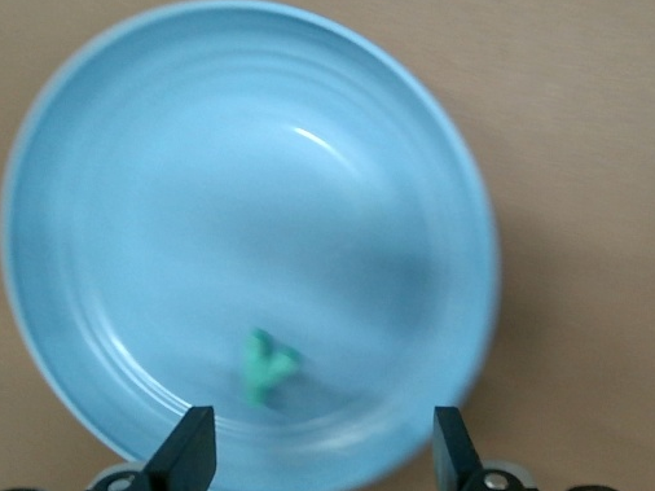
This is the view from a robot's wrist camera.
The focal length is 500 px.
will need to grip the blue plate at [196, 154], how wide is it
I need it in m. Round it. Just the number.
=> 0.20
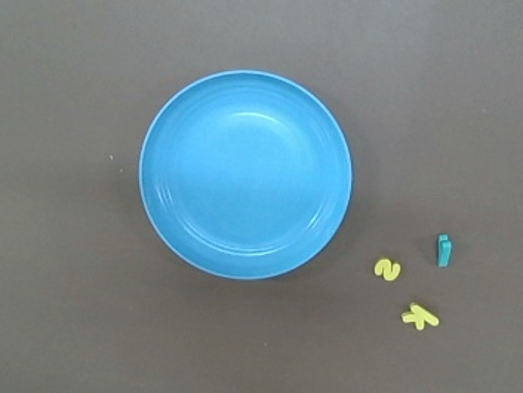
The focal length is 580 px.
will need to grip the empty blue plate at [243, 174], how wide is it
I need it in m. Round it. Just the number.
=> 0.20
